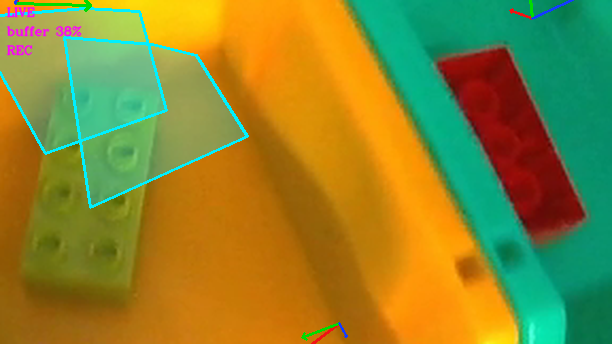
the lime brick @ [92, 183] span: 6.5 centimetres
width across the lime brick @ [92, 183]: 3.1 centimetres
